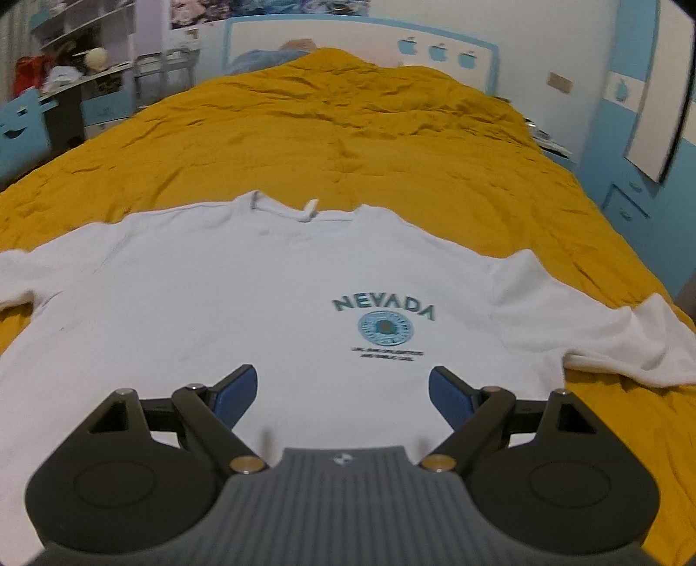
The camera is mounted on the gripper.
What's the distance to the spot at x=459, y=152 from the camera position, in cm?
Roughly 70.6 centimeters.

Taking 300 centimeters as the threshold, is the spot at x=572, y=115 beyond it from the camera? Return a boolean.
false

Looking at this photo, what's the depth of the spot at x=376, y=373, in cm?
About 23.6 centimeters from the camera.

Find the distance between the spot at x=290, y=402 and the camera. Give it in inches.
Estimated at 8.1 inches.

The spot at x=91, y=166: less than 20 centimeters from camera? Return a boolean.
false

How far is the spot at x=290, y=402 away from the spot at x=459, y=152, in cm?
Approximately 72.5 centimeters.

